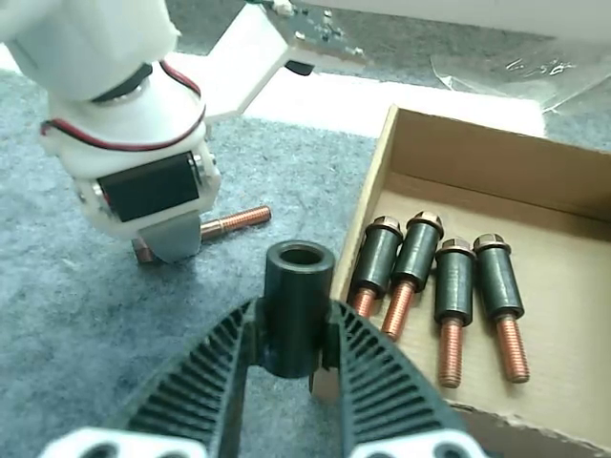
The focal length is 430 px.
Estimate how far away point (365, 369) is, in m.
0.097
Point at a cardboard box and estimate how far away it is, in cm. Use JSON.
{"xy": [476, 157], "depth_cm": 25.2}
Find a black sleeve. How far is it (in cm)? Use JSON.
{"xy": [298, 277], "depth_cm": 11.5}
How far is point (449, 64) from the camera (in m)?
0.363
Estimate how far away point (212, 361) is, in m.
0.099
